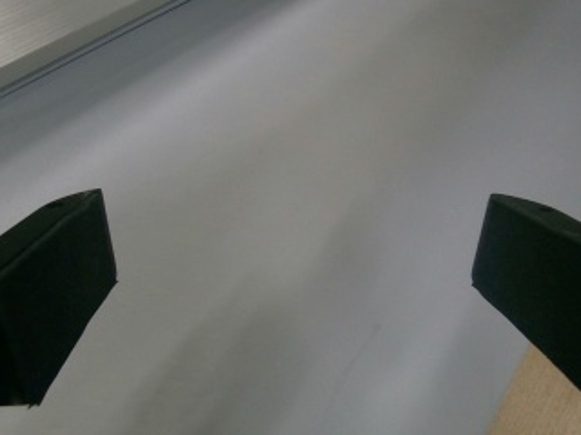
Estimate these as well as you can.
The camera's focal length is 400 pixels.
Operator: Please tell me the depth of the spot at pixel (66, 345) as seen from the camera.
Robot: 7.7 cm
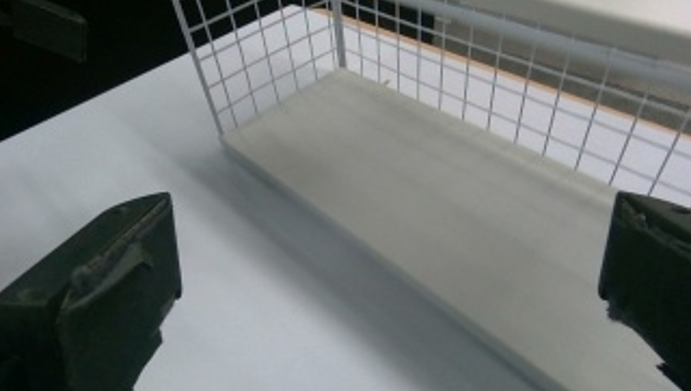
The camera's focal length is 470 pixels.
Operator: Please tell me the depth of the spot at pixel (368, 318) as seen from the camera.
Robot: 29.6 cm
